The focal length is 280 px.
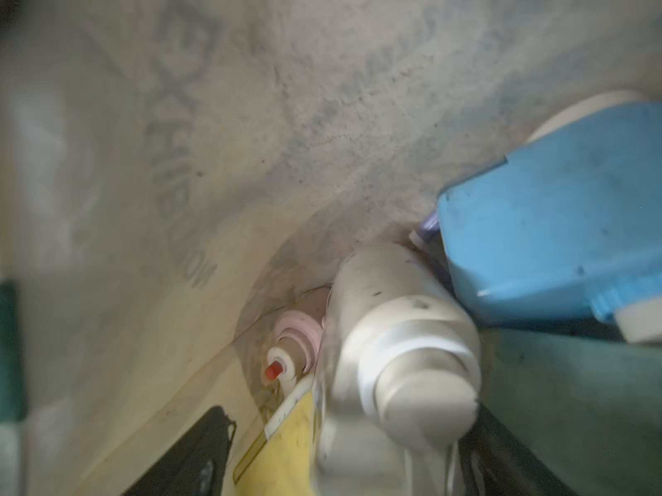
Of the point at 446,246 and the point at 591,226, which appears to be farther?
the point at 446,246

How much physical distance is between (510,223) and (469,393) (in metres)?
0.055

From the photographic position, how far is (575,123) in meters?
0.095

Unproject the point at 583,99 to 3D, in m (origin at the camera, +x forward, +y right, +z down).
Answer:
(0.097, 0.082, -0.045)

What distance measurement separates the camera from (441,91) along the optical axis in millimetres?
91

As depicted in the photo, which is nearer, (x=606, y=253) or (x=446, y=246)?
(x=606, y=253)

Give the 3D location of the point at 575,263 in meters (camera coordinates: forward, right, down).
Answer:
(0.086, 0.071, 0.004)

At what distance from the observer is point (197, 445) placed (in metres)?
0.071

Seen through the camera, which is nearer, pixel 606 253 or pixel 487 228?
pixel 606 253

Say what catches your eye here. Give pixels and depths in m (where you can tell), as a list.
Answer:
- pink sharpener [295, 339]
- yellow sharpener [285, 454]
- blue sharpener [561, 223]: 0.091 m
- beige sharpener [403, 343]

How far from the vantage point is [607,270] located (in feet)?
0.270

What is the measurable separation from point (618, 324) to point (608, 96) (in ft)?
0.217

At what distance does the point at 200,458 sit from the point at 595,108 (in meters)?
0.154

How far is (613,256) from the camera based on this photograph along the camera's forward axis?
8.2cm

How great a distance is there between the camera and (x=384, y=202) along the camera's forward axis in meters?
0.128

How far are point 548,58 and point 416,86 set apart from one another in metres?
0.039

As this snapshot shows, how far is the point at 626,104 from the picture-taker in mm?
90

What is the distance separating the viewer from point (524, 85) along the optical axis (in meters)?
0.093
